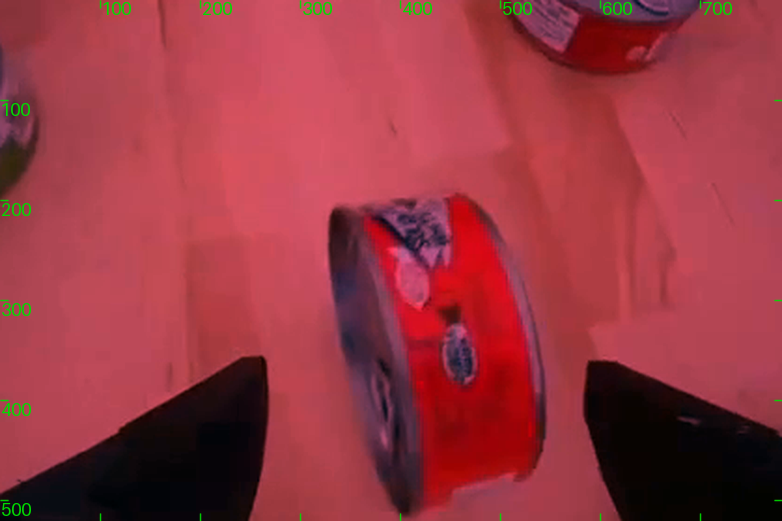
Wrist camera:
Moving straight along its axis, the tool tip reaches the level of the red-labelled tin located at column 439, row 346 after two centimetres.
